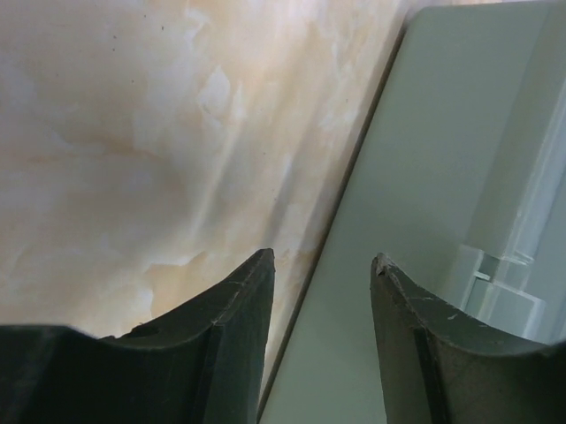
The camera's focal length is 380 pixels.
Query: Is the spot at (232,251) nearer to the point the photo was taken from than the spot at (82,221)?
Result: Nope
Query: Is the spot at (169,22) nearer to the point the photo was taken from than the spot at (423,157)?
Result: Yep
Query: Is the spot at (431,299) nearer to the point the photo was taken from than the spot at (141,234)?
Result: Yep
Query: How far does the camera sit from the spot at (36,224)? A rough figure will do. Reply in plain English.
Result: Estimated at 4 inches.
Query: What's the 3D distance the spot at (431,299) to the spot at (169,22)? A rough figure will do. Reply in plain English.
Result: Roughly 4 inches in a straight line.
